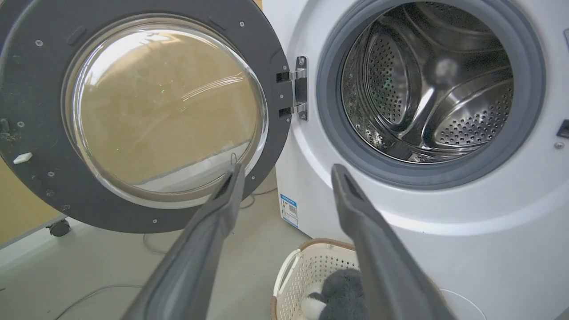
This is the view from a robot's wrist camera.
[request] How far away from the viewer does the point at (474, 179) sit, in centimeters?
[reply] 32.8 cm
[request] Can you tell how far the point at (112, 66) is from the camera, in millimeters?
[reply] 288 mm
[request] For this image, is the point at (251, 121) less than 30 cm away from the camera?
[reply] nope
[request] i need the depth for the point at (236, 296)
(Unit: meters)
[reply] 0.573 m
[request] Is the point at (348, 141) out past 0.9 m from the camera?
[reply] nope
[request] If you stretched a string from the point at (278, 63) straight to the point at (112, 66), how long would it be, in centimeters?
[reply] 26.9 cm
